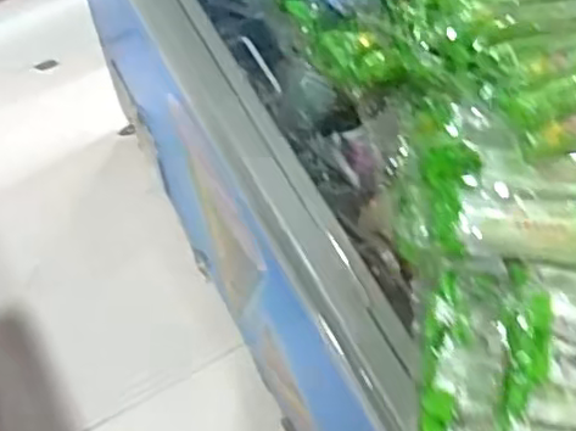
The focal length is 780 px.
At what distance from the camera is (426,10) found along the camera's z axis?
63.1cm

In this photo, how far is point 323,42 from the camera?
0.691m

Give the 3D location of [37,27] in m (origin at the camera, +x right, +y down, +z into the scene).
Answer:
(-0.584, -0.441, 1.800)

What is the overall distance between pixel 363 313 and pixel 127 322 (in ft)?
2.936

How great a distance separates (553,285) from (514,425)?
0.100 m

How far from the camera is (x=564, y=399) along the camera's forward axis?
0.529 meters

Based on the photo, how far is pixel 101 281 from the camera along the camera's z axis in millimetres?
1537

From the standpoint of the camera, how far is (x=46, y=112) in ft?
5.649

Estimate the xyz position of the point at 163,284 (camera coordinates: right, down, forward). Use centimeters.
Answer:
(-23.6, 12.7, 151.9)

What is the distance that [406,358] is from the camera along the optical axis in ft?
2.089

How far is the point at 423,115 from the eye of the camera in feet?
2.186

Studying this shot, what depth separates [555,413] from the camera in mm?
529

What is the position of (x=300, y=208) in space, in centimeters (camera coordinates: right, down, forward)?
(1.2, -0.7, 70.1)

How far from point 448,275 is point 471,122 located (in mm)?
125

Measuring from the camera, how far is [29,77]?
69.41 inches
